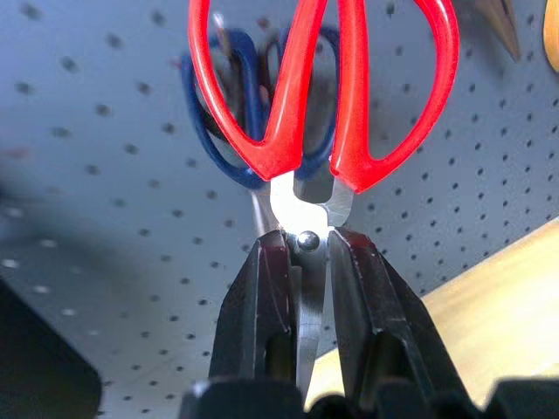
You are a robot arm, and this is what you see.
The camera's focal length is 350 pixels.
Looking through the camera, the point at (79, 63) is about 16.6 cm away.
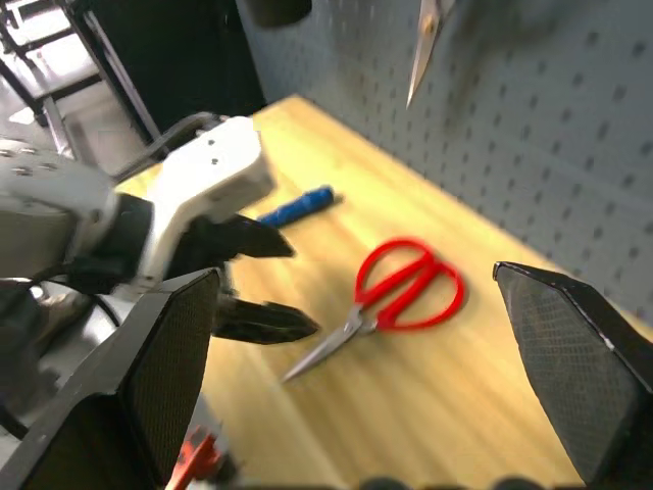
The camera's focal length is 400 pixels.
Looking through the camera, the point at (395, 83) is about 38.2 cm away.
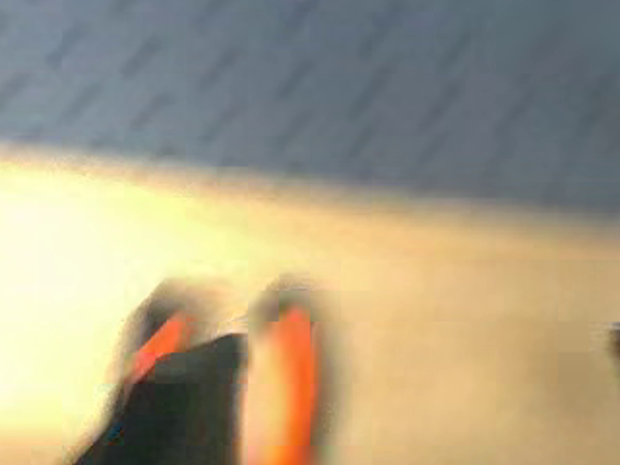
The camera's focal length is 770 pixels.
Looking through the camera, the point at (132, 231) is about 28.2 cm away.
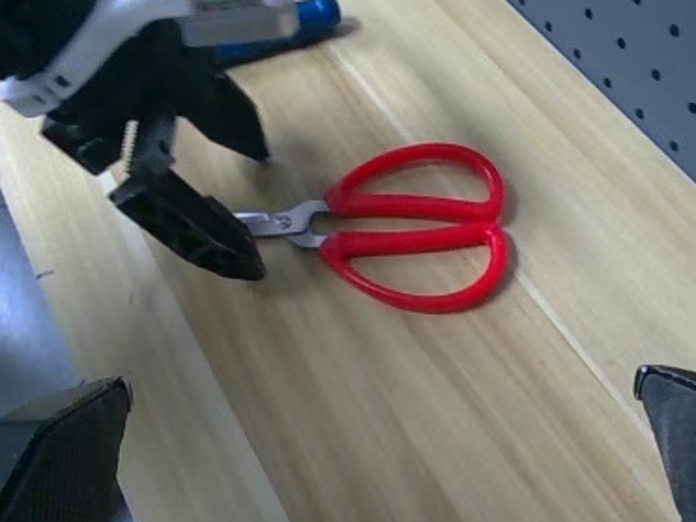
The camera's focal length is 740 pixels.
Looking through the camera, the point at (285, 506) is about 27.7 cm away.
